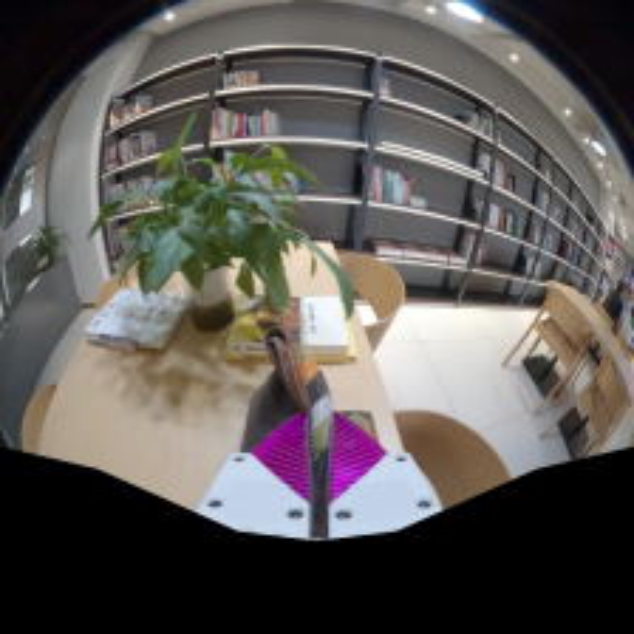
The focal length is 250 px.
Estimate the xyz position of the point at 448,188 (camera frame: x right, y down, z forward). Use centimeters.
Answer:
(114.2, -111.6, 172.2)

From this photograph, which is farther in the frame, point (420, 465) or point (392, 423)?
point (420, 465)

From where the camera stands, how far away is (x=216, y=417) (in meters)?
0.316

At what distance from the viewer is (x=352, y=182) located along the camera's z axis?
173.5cm

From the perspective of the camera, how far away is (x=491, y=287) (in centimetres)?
234.8

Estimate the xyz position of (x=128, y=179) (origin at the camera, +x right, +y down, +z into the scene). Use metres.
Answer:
(-1.649, -1.191, 1.392)

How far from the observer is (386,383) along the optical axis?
133.8cm

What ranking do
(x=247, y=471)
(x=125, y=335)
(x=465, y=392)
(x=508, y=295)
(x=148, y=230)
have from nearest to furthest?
1. (x=247, y=471)
2. (x=148, y=230)
3. (x=125, y=335)
4. (x=465, y=392)
5. (x=508, y=295)

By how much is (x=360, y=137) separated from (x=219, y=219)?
1730mm

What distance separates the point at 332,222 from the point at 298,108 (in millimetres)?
991

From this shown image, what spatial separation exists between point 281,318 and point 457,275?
2.347m

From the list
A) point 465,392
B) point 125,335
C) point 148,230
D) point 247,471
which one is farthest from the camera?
point 465,392

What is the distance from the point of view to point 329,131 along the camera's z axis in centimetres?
144.9

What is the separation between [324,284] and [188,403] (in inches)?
18.28

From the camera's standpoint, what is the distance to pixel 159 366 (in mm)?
375

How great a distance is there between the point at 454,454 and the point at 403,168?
1967 millimetres

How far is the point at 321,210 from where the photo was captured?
1.847m

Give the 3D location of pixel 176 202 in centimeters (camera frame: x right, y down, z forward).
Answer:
(-21.7, -17.5, 30.6)

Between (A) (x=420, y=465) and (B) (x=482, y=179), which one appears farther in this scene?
(B) (x=482, y=179)

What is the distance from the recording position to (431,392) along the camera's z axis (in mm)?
1286

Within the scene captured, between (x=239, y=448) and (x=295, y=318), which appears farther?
(x=295, y=318)

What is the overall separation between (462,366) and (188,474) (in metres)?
1.685

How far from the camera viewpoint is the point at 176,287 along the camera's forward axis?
0.610m
